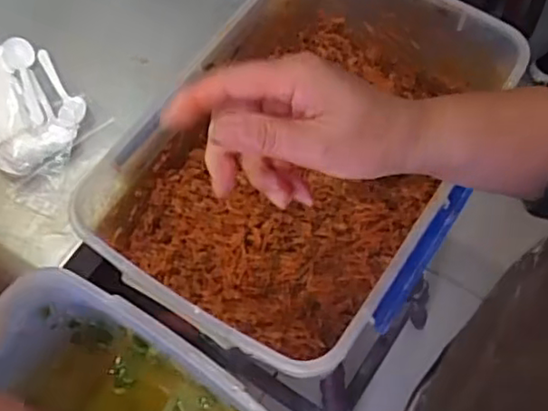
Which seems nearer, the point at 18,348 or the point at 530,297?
the point at 530,297

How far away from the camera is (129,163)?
651 mm

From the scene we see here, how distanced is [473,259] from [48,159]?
3.071 feet

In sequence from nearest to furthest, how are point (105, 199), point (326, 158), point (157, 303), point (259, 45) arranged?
point (326, 158) → point (157, 303) → point (105, 199) → point (259, 45)

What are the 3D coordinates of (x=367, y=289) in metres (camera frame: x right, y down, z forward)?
(0.095, 0.085, 0.641)

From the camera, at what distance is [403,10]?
2.413 feet

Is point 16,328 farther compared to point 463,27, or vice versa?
point 463,27

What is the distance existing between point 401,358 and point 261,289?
0.812m

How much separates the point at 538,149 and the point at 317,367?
10.05 inches

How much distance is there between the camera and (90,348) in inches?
26.78

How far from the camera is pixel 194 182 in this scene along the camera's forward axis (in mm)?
693

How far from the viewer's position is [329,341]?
25.04 inches

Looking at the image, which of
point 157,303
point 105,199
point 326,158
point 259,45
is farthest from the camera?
point 259,45

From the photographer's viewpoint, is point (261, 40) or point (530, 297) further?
point (261, 40)

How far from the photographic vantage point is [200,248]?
67.6 centimetres

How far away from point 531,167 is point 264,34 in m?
0.463

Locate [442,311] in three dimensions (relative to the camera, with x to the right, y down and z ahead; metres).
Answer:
(0.366, 0.231, 1.354)

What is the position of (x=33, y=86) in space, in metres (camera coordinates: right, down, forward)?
(-0.264, -0.131, 0.726)

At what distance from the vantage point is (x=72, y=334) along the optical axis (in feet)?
2.200

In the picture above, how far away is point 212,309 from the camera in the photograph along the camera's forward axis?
2.167 ft

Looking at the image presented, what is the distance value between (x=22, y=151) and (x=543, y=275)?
53.8 centimetres

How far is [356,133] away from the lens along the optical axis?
0.331m

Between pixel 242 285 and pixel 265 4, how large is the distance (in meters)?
0.324
